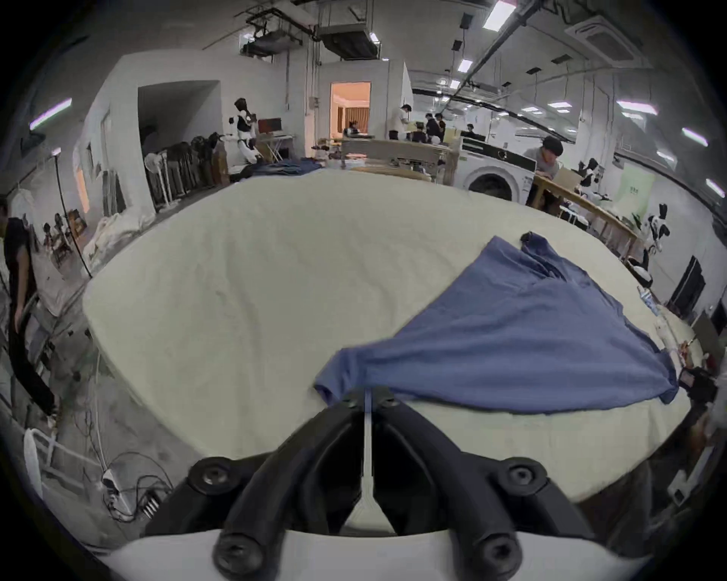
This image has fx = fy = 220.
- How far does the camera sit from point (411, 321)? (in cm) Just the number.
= 24.2
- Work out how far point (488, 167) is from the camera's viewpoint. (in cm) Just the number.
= 114.4
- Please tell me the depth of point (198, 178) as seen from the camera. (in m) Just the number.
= 3.222
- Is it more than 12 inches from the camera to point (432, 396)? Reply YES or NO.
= NO
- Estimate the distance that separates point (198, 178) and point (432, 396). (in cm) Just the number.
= 521.3
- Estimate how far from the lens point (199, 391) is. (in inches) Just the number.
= 6.0
